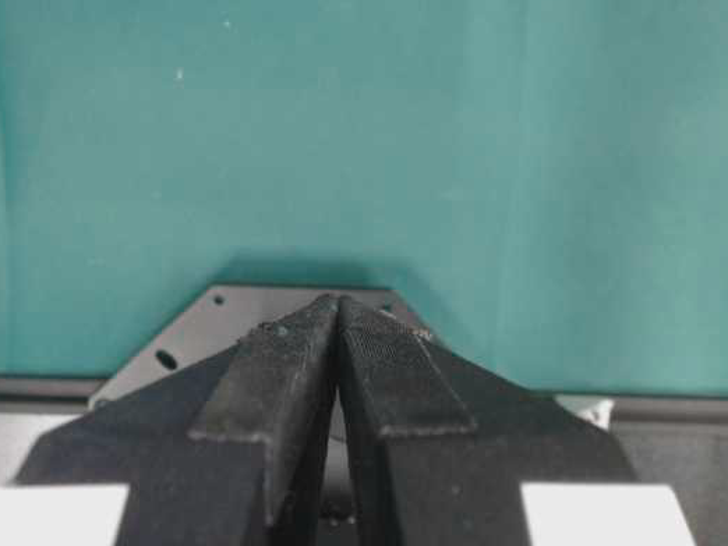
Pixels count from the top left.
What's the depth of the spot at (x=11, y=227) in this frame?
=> approximately 17.7 inches
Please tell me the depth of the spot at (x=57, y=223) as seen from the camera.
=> approximately 17.8 inches
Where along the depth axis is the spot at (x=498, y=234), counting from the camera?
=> approximately 18.4 inches
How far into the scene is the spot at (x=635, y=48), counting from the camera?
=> approximately 17.5 inches
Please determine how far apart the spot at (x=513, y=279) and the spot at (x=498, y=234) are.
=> approximately 1.0 inches
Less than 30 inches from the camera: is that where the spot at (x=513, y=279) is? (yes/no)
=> yes
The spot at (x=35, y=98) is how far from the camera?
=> approximately 17.1 inches
